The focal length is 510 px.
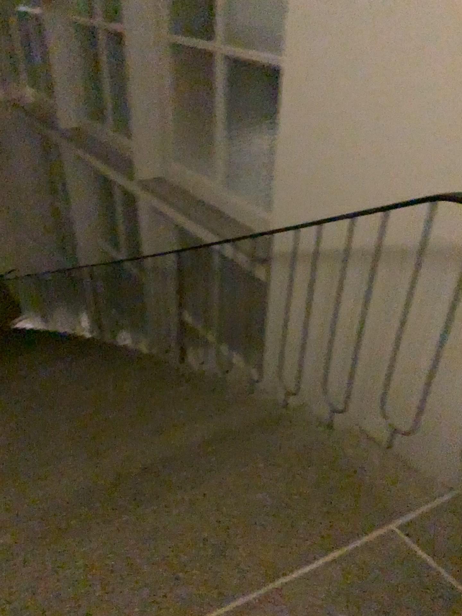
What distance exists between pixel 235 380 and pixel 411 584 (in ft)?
4.89

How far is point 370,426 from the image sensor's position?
2463mm

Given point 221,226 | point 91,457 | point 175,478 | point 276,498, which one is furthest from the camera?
point 221,226

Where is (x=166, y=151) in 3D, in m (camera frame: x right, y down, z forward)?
(-0.48, -1.11, 3.82)

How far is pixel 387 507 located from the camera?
1567 millimetres

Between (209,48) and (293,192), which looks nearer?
(293,192)

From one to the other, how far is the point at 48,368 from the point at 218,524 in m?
3.29

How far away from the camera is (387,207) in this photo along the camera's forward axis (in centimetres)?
157

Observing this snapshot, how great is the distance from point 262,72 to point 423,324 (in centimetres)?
155

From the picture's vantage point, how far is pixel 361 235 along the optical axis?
2.18 meters

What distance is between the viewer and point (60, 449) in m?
2.35

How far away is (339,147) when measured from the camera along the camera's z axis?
2105 mm

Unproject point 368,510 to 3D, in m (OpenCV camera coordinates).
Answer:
(0.42, 0.63, 1.56)

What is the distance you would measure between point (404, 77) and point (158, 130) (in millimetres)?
2324

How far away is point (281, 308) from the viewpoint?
266 cm

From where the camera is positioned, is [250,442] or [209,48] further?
[209,48]

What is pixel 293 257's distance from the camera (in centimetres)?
253

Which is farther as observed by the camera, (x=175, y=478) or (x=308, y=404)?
(x=308, y=404)

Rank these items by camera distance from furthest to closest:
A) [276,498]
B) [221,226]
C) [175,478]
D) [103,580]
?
[221,226]
[175,478]
[276,498]
[103,580]

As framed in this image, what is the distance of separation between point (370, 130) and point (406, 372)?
1012 mm

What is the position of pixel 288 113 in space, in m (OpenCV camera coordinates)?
(0.26, -0.84, 2.28)

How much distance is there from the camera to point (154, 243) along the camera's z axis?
13.7 feet

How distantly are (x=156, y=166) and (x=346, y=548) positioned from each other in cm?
306
